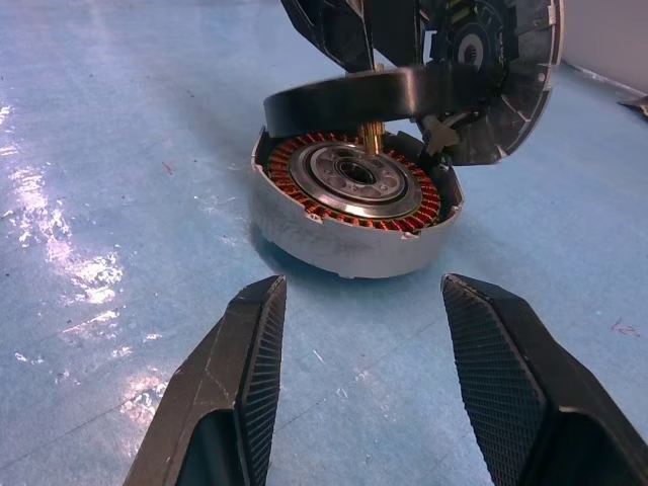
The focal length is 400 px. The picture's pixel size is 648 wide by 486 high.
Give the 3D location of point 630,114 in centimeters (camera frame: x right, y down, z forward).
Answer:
(32.4, -13.5, 41.2)

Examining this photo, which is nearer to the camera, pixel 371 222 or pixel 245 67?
pixel 371 222

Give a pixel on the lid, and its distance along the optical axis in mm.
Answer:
[506,72], 146 mm

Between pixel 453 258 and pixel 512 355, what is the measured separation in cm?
13.2

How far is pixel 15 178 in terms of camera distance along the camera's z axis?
189 mm

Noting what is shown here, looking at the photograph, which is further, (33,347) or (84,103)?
(84,103)

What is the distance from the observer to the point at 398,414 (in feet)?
0.44

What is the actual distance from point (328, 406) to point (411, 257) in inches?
2.61

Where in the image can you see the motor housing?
(345, 237)

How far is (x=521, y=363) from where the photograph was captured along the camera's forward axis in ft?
0.22

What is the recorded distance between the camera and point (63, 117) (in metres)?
0.23

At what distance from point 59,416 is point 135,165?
0.13m

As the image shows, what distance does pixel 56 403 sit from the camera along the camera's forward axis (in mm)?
119

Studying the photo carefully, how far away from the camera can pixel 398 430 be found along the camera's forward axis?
0.429 ft

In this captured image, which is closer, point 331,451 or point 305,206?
point 331,451

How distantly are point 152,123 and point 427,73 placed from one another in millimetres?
184

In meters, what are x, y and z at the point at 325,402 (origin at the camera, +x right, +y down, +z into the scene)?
(0.002, 0.053, 0.134)

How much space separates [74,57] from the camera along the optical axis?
301 millimetres

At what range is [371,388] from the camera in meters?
0.14
